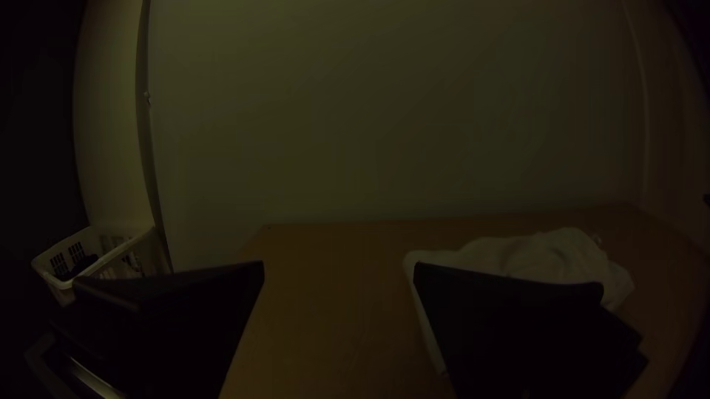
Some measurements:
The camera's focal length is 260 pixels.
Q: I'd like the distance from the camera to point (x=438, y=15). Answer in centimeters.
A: 43.6 cm
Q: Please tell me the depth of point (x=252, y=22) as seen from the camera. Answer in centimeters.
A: 46.7 cm
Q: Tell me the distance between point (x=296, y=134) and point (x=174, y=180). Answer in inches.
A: 14.8 in
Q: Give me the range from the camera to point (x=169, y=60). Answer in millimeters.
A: 498 mm
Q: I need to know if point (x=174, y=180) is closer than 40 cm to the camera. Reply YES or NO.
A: NO
